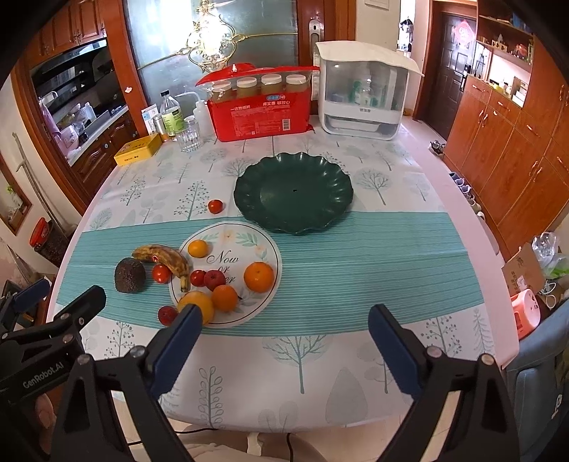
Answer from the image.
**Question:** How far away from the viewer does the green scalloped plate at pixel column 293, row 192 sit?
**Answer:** I'd say 44.0 cm.

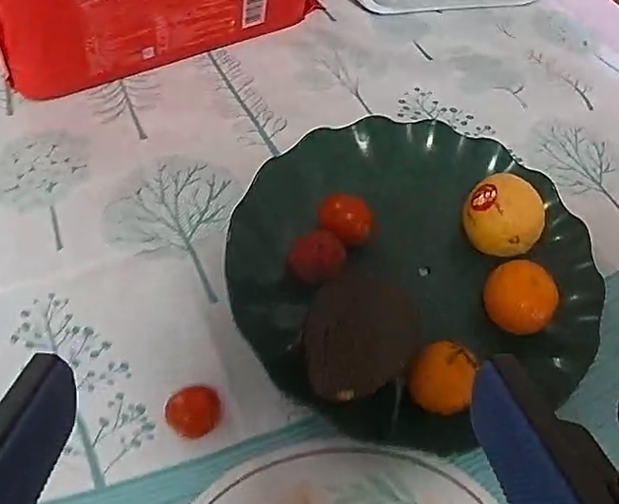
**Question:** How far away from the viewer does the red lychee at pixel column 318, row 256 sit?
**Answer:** I'd say 34.1 cm.

